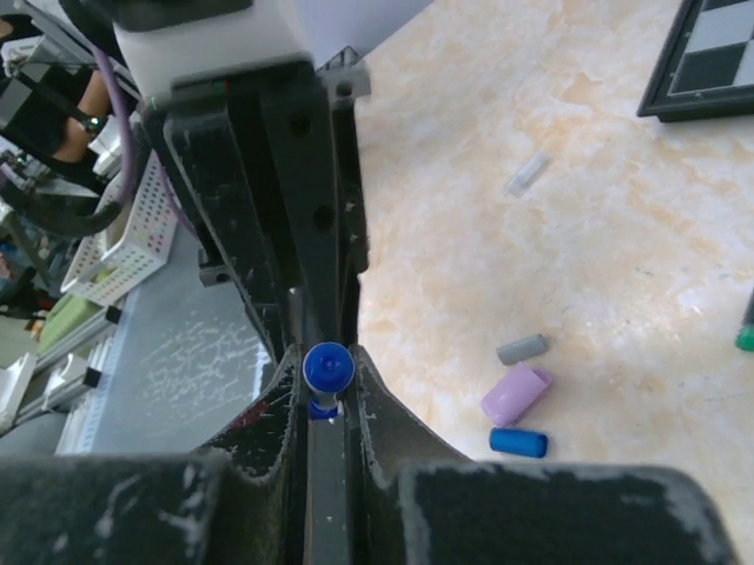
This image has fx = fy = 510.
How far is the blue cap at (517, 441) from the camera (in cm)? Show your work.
Actual size ≈ 3.4 cm
Edges: (489, 438), (547, 446)
Size in the image = √((547 - 489)² + (446 - 438)²) = 59 px
Depth = focal length · actual size / size in the image = 510 · 3.4 / 59 = 29.4 cm
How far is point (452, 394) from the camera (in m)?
0.363
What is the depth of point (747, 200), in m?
0.291
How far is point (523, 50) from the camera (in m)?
0.495
